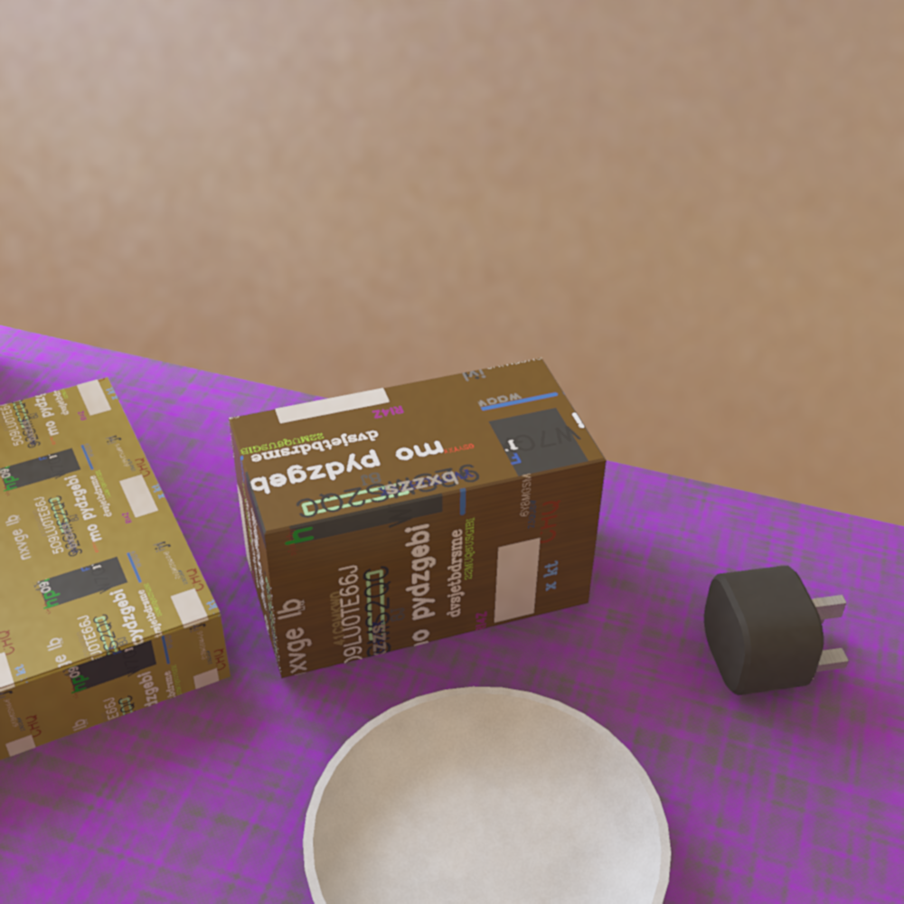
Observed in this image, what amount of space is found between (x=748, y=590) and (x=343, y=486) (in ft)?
0.502

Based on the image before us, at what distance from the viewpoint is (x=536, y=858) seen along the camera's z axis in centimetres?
42.0

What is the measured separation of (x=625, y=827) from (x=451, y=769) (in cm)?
6.4

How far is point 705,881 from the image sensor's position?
41.9 cm

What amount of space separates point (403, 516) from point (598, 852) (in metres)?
0.130

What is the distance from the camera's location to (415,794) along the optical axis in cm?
43.7

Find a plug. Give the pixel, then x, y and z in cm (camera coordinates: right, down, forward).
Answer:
(768, 630), at (11.3, 6.4, 45.3)

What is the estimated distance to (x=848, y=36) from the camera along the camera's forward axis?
2.063 ft

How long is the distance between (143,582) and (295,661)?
0.207ft

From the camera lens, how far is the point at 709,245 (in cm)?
72.7

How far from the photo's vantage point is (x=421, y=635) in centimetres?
48.9

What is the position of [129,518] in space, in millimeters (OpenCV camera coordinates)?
(-125, 26, 492)

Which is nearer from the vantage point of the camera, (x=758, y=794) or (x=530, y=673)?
(x=758, y=794)

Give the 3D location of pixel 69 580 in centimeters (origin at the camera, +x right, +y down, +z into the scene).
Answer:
(-14.1, 4.7, 46.8)

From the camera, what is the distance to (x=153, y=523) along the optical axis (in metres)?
0.490

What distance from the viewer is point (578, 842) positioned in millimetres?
425

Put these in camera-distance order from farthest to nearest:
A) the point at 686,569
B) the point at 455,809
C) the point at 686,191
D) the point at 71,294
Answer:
the point at 71,294
the point at 686,191
the point at 686,569
the point at 455,809
